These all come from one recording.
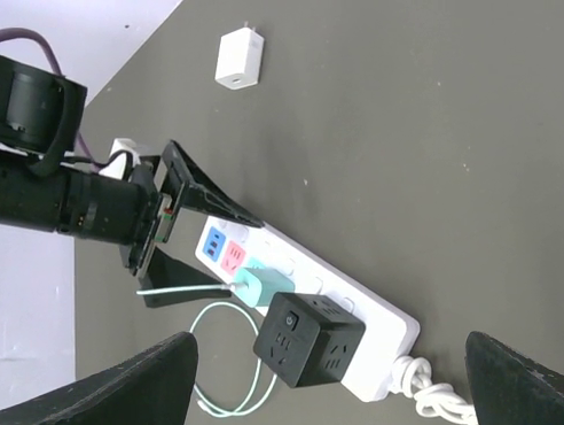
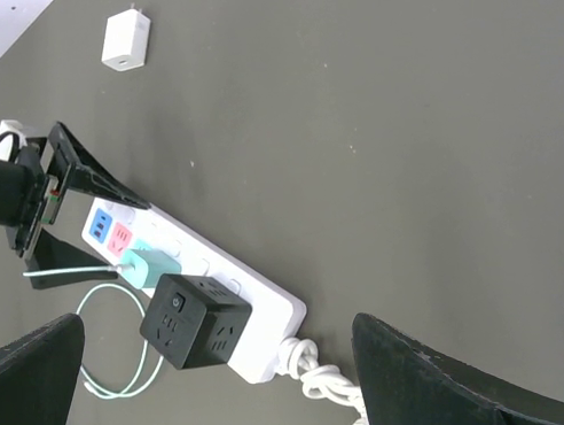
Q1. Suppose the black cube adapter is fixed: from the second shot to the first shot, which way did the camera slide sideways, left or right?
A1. left

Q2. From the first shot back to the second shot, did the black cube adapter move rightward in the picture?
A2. no

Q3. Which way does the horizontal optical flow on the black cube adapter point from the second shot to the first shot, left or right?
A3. right

